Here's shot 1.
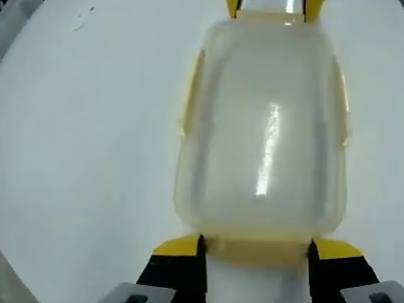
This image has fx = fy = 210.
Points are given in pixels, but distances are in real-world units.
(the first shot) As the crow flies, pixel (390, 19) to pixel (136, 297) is 404 millimeters.
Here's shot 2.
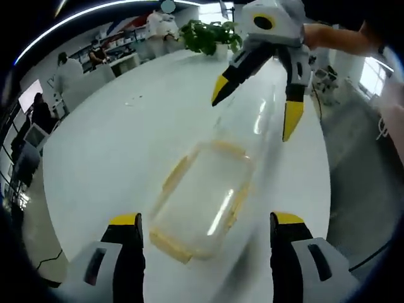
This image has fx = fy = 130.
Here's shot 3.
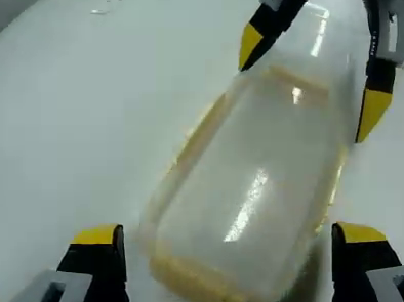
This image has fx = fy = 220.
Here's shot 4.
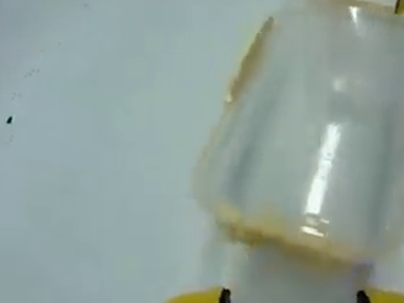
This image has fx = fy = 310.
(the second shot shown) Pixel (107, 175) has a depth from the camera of 214 millimeters.
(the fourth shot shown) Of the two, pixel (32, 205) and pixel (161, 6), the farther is pixel (161, 6).
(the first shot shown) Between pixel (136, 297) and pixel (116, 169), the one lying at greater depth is pixel (116, 169).
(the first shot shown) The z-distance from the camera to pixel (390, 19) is 175 millimeters.
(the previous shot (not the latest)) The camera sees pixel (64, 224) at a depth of 150 millimeters.
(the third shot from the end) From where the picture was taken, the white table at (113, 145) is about 266 millimeters away.
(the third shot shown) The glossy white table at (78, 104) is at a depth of 206 millimeters.
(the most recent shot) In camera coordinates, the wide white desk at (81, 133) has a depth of 285 millimeters.
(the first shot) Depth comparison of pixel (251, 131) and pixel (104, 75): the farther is pixel (104, 75).
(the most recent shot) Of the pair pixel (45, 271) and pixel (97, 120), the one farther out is pixel (97, 120).
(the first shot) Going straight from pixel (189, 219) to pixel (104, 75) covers 205 millimeters.
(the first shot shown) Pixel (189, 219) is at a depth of 165 millimeters.
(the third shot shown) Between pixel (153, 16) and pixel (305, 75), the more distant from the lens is pixel (153, 16).
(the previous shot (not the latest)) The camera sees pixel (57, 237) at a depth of 145 millimeters.
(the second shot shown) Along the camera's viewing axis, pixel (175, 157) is 237 millimeters out.
